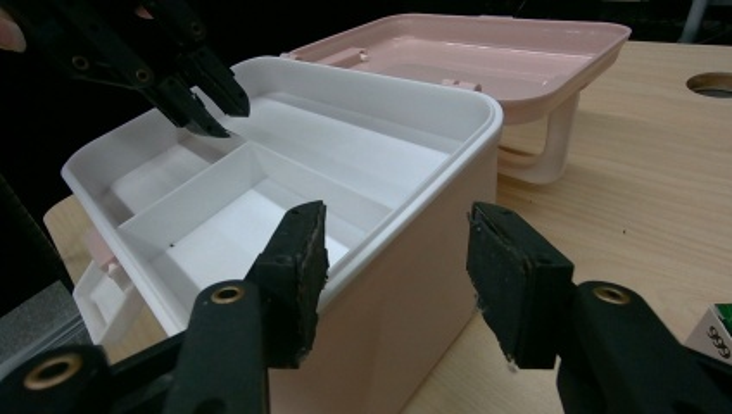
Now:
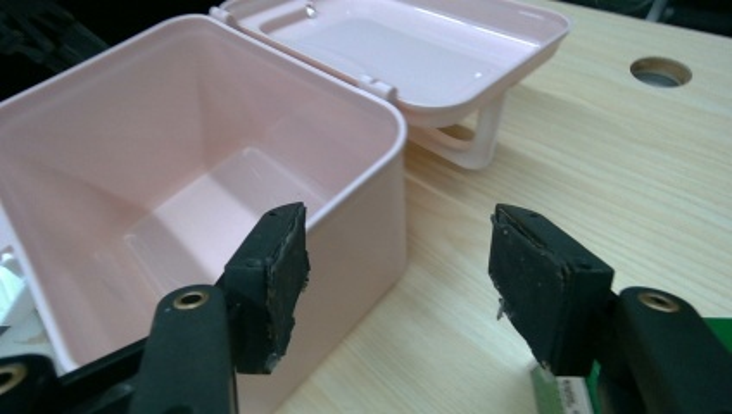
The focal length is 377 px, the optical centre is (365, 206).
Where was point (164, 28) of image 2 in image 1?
[239, 73]
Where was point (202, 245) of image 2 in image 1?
hidden
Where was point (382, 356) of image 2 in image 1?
[475, 382]
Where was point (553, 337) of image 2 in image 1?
on the gripper
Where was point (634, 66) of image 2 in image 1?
[690, 83]
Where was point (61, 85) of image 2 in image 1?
[150, 124]
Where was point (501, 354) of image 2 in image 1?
hidden
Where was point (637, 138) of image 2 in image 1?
[715, 146]
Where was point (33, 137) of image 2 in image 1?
[123, 172]
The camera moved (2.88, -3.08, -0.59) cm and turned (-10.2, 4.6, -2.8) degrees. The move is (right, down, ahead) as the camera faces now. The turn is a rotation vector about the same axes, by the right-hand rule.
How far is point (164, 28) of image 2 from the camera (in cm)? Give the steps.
In image 1: (239, 73)
Lens distortion: small
With the camera's turn undone = (239, 73) rotated by (10.2, -4.6, 2.8) degrees = (201, -22)
Shift in y = -22 - 28 = -50 px
Pixels from centre = -22 - 206 = -228 px
Depth = (focal length * move down - pixels from centre * move ahead) / shift = (377 * (-3.08) - (-228) * (-0.59)) / (-50) = (-1161.16 - 134.52) / (-50) = -1295.68 / (-50) = 25.9 cm
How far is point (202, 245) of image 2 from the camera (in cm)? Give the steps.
In image 1: hidden, so can't triangulate
Depth by eye ≈ 29.8 cm
